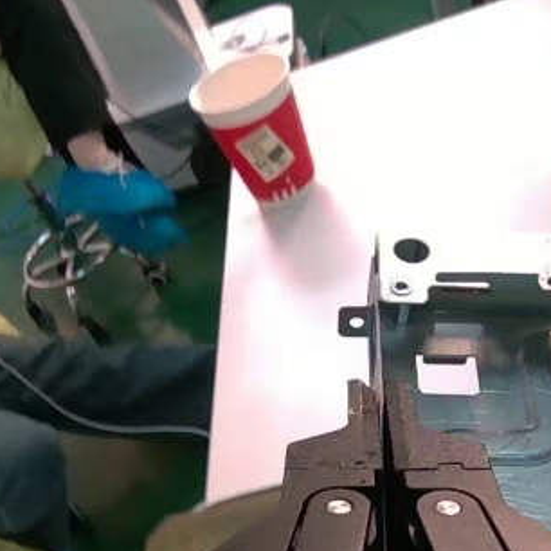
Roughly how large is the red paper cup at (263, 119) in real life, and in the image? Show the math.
Physical span ~ 11.9 cm
Edges: (225, 63), (309, 185)
Apparent span = sqrt((309 - 225)**2 + (185 - 63)**2) = 148 px
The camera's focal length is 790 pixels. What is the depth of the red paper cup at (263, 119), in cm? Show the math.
Distance = focal length * physical span / apparent span = 790 * 11.9 / 148 = 63.5 cm
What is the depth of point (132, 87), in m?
2.02
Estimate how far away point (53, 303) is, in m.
2.09
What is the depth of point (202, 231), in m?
2.16
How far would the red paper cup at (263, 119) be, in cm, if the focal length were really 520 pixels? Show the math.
Distance = focal length * physical span / apparent span = 520 * 11.9 / 148 = 41.8 cm
